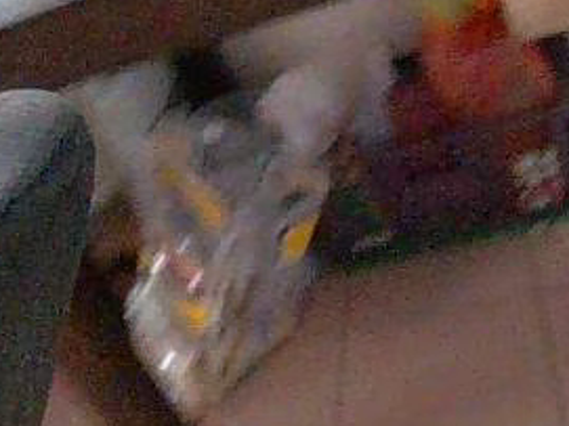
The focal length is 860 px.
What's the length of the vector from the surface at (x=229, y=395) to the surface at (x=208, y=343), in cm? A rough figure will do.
10 cm
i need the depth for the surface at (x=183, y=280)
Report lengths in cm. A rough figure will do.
117 cm
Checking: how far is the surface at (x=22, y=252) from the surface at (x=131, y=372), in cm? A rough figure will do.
84 cm
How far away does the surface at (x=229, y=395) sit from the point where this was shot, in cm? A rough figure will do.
121 cm
